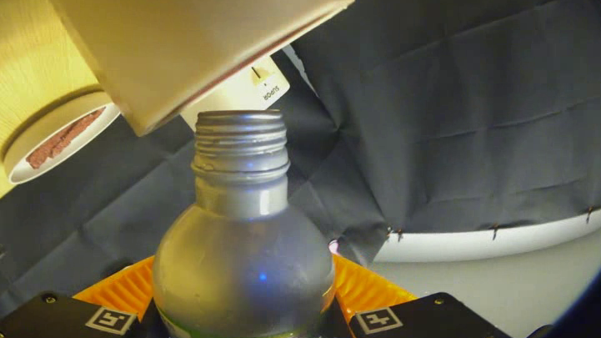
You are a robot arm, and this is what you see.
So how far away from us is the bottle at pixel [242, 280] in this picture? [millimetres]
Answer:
72 mm.
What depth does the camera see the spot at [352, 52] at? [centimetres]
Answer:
85.6 cm.
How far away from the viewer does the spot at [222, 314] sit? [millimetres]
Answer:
70 mm.
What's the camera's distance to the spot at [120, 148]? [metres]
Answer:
0.540 m.
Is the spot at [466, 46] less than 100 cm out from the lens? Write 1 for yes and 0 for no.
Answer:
1
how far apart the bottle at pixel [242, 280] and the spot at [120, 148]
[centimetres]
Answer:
62.4 cm.
